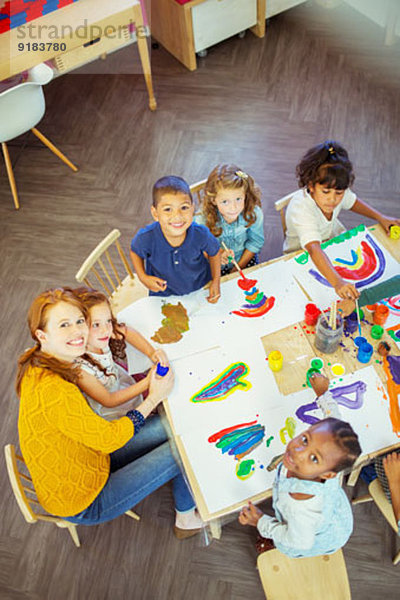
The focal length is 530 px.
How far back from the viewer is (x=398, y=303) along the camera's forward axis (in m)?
1.97

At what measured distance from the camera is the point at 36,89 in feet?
9.80

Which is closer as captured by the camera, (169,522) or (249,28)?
(169,522)

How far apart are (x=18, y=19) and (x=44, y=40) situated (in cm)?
26

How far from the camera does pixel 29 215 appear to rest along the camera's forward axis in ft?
11.0

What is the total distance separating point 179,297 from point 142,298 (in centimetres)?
17

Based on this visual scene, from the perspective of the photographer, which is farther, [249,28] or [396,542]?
[249,28]

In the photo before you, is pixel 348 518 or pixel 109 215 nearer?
pixel 348 518

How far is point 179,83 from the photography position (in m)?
3.84

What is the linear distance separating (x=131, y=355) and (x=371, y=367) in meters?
0.86

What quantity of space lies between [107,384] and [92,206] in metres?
1.65

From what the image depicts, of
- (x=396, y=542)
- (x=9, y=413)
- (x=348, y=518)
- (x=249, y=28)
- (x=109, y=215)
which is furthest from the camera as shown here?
(x=249, y=28)

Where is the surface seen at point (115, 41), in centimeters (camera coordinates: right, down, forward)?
(-52, -160, 330)

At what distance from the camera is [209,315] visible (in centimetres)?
202

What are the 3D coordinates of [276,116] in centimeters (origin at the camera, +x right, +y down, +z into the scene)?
(52, -124, 361)

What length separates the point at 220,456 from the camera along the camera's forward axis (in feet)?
5.57

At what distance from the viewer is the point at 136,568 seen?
2.23 meters

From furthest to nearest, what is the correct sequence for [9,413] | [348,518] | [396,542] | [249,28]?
1. [249,28]
2. [9,413]
3. [396,542]
4. [348,518]

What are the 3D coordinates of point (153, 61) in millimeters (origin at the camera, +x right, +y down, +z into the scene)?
(-347, -1778, 3982)

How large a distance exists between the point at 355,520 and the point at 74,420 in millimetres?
1297

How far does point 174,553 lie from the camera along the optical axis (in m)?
2.25

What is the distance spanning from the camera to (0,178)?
3498 millimetres

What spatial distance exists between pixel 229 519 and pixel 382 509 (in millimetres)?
562
